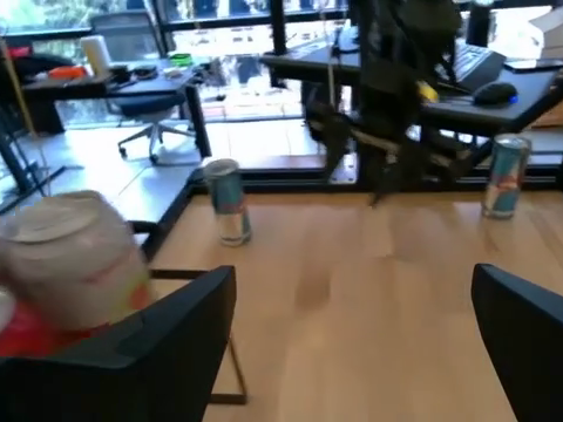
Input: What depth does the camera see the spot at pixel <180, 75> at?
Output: 216 cm
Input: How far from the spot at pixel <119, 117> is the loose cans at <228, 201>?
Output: 320 cm
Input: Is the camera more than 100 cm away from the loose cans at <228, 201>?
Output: No
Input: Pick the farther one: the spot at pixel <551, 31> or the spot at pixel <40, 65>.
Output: The spot at pixel <551, 31>
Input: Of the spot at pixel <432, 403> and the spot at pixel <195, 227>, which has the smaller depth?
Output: The spot at pixel <432, 403>
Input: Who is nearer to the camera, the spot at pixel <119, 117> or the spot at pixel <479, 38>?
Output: The spot at pixel <479, 38>
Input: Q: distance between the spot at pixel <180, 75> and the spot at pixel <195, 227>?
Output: 172 cm
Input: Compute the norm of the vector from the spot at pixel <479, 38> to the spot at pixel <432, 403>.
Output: 252 cm
